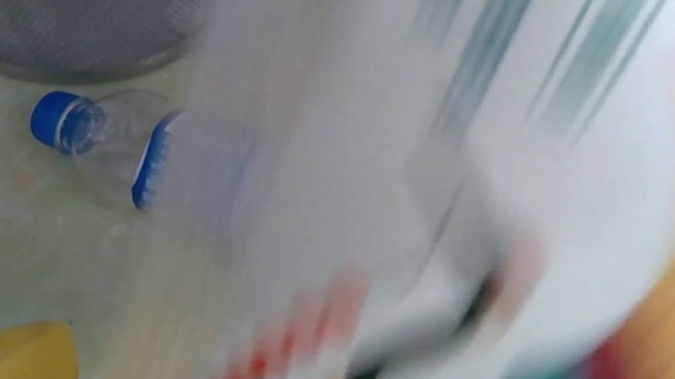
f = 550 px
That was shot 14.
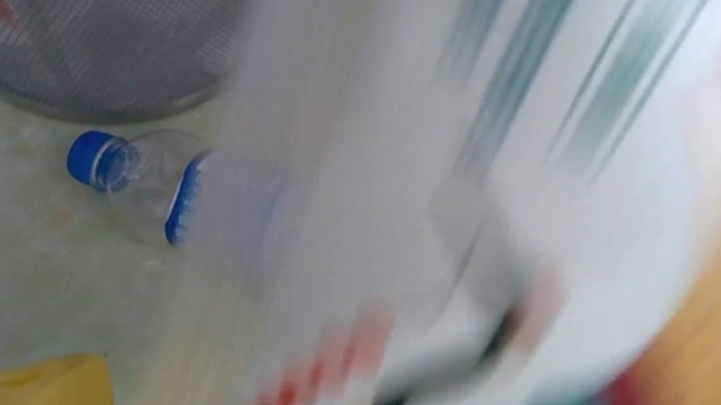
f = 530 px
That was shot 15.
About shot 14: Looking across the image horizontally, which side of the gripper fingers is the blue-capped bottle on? left
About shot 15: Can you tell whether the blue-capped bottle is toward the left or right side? left
